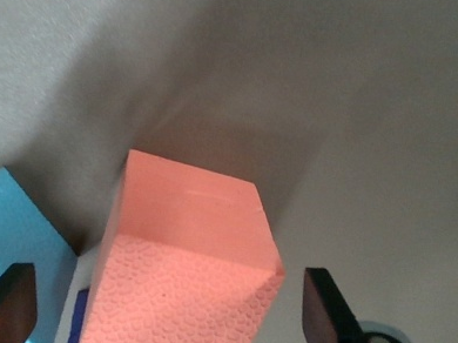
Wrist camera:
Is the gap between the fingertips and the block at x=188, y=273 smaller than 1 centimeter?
No

